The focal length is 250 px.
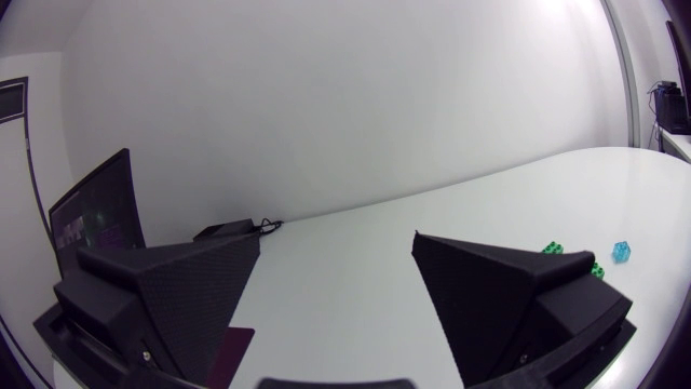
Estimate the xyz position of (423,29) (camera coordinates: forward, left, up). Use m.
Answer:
(0.651, -0.289, 0.469)

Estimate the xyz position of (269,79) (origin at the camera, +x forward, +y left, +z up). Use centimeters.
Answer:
(76.2, 21.7, 32.3)

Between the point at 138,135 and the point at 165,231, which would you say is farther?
the point at 165,231

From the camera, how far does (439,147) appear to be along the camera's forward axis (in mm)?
754

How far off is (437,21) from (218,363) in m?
1.040

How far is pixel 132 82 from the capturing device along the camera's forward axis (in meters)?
0.831

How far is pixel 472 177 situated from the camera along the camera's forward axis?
762 millimetres

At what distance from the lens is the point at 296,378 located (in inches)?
10.07

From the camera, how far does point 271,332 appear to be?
14.37 inches

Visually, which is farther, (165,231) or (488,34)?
(165,231)

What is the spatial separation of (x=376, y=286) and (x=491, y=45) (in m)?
0.823

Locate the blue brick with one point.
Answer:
(623, 251)

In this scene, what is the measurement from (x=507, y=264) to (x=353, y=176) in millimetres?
773

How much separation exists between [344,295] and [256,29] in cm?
84.2

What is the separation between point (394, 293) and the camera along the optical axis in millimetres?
389

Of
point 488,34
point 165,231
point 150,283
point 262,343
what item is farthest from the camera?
point 165,231

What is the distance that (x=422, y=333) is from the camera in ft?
0.927

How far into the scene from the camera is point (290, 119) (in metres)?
0.791

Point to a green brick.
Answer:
(556, 247)
